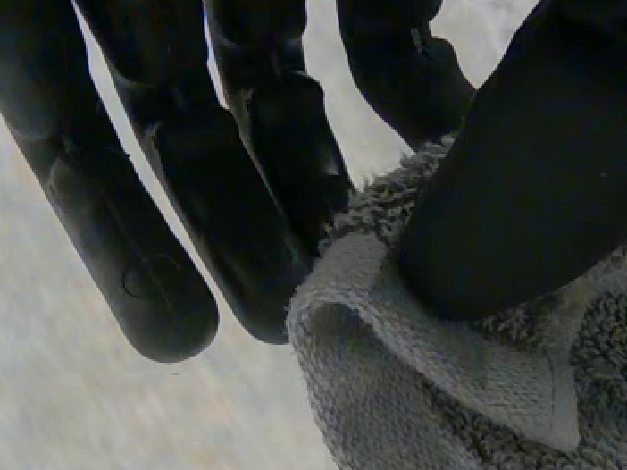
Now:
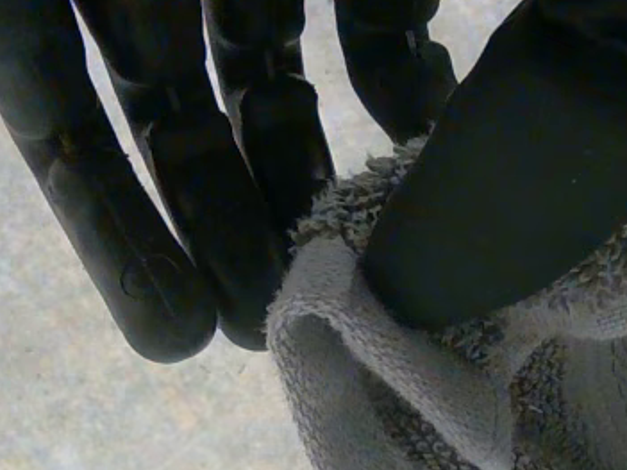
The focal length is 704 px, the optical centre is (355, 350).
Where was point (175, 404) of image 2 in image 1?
out of view
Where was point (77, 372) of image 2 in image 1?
[101, 436]
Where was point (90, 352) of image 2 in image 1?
[115, 417]
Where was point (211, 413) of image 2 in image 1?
out of view
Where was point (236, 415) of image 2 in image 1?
out of view
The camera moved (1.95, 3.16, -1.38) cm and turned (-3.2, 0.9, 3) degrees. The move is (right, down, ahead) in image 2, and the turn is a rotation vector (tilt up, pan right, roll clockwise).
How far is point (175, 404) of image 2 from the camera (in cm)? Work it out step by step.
Same point in image 1: out of view, so can't triangulate
Depth by eye ≈ 61.0 cm
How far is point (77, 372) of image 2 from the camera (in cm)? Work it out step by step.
Same point in image 1: (101, 436)
Lens distortion: small
With the camera's turn undone = (101, 436) rotated by (3.2, -0.9, -3) degrees = (94, 410)
Disparity in y = 410 - 372 = 38 px
Pixels from centre = 410 - 350 = 60 px
Depth = (focal length × move down - pixels from centre × move ahead) / disparity = (704 × 3.16 - 60 × (-1.38)) / 38 = (2224.64 - (-82.8)) / 38 = 2307.44 / 38 = 60.7 cm
